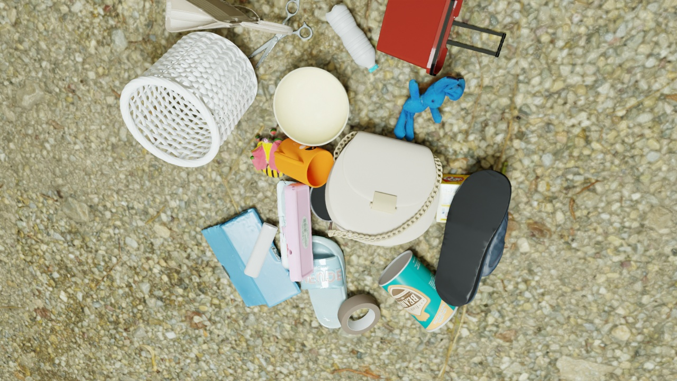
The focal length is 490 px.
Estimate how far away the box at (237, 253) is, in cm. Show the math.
Opposite edges: (227, 220), (275, 305)
Real span ~ 22.8 cm
Span in pixels = sqrt((275 - 227)**2 + (305 - 220)**2) = 98 px
Distance = focal length * real span / span in pixels = 490 * 22.8 / 98 = 114.0 cm
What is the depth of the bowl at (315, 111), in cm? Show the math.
Opposite edges: (311, 67), (311, 146)
Real span ~ 15.6 cm
Span in pixels = 146 - 67 = 79 px
Distance = focal length * real span / span in pixels = 490 * 15.6 / 79 = 96.8 cm
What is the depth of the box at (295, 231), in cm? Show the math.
Opposite edges: (293, 182), (298, 282)
Real span ~ 21.0 cm
Span in pixels = sqrt((298 - 293)**2 + (282 - 182)**2) = 100 px
Distance = focal length * real span / span in pixels = 490 * 21.0 / 100 = 102.9 cm
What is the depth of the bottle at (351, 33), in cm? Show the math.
Opposite edges: (332, 7), (374, 70)
Real span ~ 14.3 cm
Span in pixels = sqrt((374 - 332)**2 + (70 - 7)**2) = 76 px
Distance = focal length * real span / span in pixels = 490 * 14.3 / 76 = 92.2 cm
